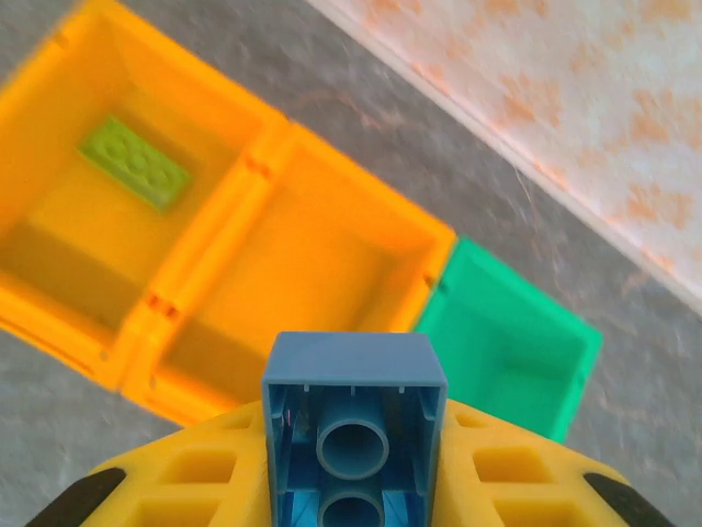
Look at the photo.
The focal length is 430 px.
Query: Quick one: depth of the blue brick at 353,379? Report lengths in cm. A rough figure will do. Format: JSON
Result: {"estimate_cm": 7}
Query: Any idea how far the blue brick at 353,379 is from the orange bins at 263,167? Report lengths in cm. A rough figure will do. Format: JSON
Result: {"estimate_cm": 18}
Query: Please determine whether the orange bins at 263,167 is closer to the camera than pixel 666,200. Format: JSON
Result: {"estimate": true}
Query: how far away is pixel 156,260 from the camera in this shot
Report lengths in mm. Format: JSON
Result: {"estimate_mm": 286}
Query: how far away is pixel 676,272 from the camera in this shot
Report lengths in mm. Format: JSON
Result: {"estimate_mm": 409}
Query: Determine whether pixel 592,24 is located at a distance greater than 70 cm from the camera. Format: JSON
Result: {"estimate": false}
